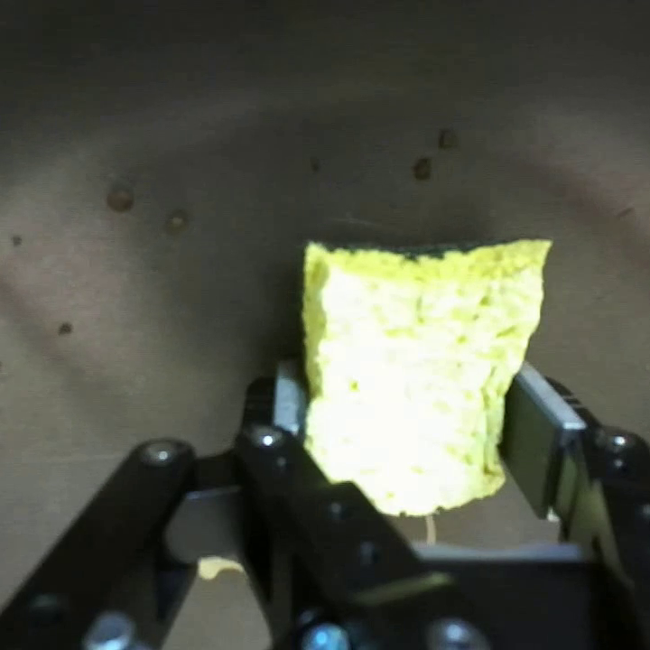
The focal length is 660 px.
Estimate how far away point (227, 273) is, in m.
0.156
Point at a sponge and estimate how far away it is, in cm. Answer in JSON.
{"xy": [422, 361], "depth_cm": 14.0}
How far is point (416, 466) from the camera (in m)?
0.148
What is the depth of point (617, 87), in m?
0.139
